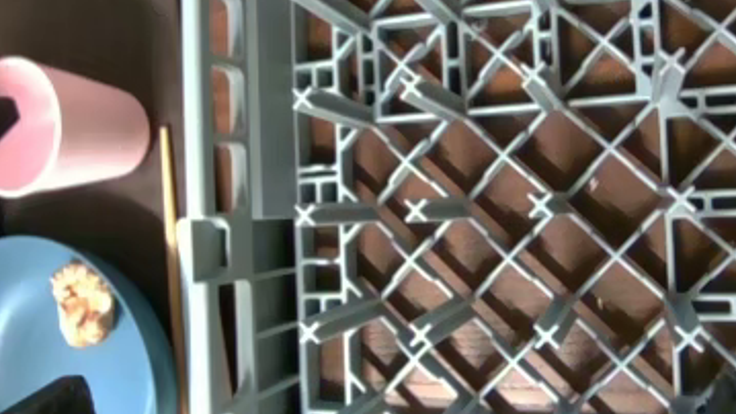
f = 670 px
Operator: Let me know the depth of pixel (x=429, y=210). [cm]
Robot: 32.6
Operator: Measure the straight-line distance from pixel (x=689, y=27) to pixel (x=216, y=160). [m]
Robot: 0.244
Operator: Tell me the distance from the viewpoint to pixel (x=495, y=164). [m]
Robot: 0.345
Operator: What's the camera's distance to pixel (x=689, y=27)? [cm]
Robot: 31.4
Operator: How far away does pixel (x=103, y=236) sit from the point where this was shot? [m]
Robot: 0.464
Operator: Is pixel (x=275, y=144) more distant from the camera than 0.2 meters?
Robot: yes
